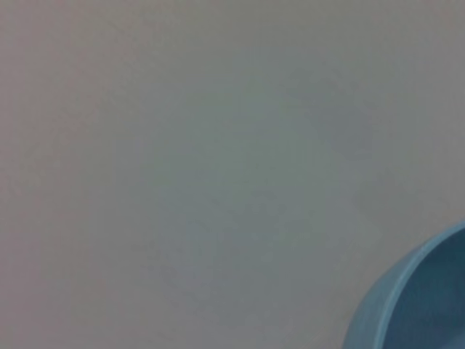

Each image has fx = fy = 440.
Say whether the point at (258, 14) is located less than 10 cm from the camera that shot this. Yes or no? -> No
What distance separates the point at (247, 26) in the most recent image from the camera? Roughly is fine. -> Close to 33 cm.
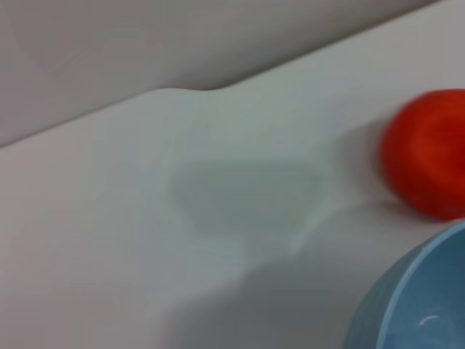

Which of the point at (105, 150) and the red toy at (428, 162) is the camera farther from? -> The point at (105, 150).
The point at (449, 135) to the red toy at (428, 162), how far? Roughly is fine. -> Roughly 2 cm in a straight line.
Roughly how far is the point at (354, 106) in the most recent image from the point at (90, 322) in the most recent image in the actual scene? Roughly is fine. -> Close to 24 cm.
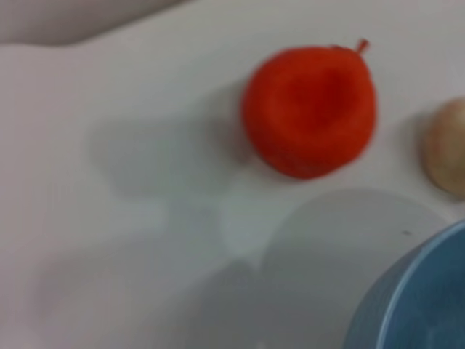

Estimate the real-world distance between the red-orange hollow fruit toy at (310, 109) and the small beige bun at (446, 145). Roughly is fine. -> 9 cm
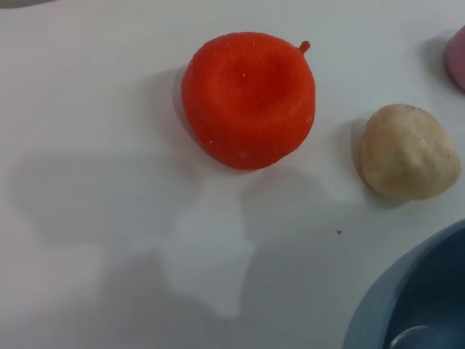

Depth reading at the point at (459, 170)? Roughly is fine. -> Close to 29 cm.
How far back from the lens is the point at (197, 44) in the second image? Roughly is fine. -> 33 cm or so.
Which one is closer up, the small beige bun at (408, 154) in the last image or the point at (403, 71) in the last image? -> The small beige bun at (408, 154) in the last image, I think.
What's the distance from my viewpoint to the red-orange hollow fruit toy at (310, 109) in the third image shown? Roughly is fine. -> The camera is 25 cm from the red-orange hollow fruit toy at (310, 109) in the third image shown.
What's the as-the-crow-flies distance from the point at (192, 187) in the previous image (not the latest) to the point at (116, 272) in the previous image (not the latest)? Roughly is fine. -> That's roughly 7 cm.
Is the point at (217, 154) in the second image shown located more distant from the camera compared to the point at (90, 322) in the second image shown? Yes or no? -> Yes
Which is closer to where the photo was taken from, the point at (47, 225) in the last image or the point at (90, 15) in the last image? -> The point at (47, 225) in the last image is in front.
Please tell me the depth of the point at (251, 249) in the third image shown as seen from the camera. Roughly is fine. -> 27 cm.
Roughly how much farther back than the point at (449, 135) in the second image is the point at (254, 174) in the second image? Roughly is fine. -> Just about 5 cm.
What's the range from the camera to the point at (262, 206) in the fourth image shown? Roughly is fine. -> 28 cm.
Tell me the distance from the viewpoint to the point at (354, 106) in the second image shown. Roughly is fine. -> 33 cm from the camera.
